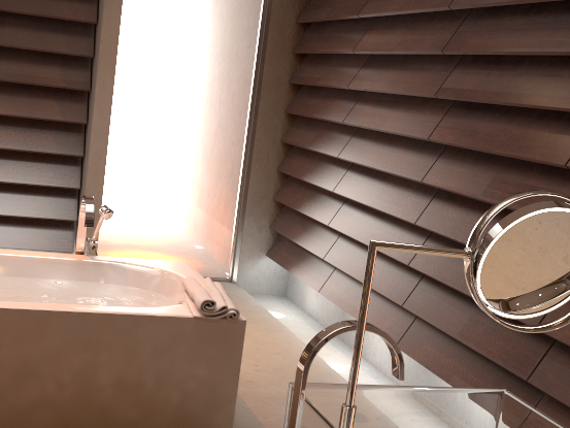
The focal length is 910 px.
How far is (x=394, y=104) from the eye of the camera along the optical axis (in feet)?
15.0

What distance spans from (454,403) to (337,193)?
133 inches

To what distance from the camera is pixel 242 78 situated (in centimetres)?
580

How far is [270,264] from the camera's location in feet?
19.8

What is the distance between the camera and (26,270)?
11.8 ft

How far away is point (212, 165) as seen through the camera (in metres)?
5.83

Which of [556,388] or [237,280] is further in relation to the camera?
[237,280]

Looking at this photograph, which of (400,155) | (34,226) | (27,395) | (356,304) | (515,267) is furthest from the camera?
(34,226)

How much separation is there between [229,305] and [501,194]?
3.81 ft

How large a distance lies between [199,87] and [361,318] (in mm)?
4684

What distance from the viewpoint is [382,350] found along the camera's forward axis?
15.4ft

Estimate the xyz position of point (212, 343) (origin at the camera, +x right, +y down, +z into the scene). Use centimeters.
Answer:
(-24, 44, 307)

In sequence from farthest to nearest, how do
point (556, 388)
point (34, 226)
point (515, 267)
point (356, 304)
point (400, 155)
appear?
point (34, 226), point (356, 304), point (400, 155), point (556, 388), point (515, 267)

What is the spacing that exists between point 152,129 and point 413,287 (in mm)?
2223

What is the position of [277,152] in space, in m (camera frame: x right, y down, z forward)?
(-0.05, -0.40, 5.93)

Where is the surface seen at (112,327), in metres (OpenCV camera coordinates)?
(-0.56, 0.37, 2.95)

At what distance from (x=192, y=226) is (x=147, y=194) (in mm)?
360

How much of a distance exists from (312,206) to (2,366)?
277 centimetres

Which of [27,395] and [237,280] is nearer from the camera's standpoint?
[27,395]

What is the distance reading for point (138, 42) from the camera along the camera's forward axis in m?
5.55

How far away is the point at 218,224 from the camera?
5.91 metres

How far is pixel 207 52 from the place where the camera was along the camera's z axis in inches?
224

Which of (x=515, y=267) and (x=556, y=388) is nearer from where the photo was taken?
(x=515, y=267)
